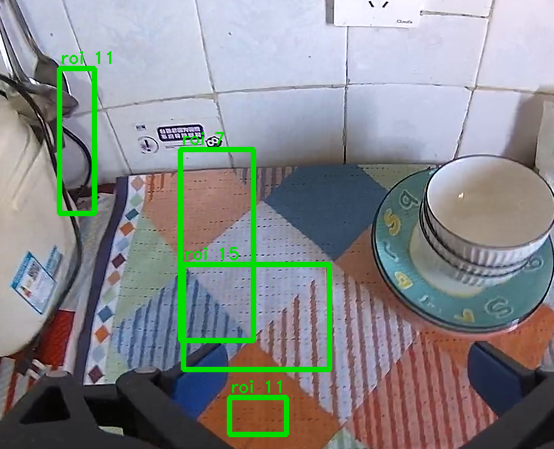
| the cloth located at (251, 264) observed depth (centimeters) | 46.4 |
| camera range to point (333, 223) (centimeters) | 48.2 |
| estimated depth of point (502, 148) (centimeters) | 49.2 |
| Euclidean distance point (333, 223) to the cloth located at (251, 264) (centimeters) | 10.8 |
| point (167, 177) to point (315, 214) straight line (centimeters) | 21.3 |
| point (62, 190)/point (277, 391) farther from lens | point (62, 190) |
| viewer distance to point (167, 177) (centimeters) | 54.7 |
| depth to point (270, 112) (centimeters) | 48.2 |
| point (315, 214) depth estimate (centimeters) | 49.2 |
